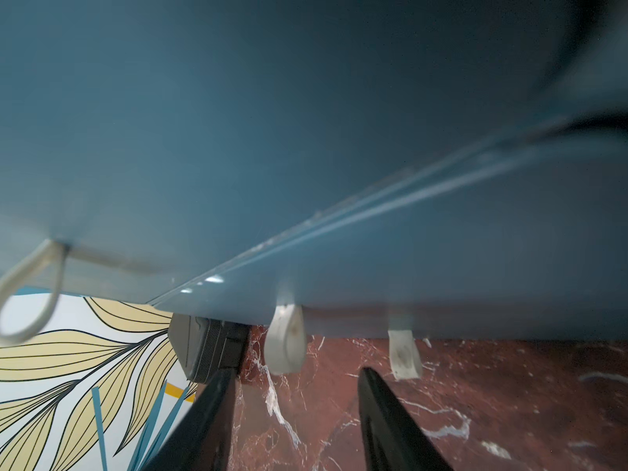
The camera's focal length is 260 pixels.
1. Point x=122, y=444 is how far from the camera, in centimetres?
43.1 centimetres.
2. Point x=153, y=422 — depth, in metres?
0.462 metres.
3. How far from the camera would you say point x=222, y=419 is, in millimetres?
78 millimetres.
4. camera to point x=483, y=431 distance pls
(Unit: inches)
5.6 inches.
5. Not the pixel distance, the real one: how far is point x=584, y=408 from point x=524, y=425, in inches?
1.0 inches.
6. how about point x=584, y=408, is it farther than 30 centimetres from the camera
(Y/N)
N.
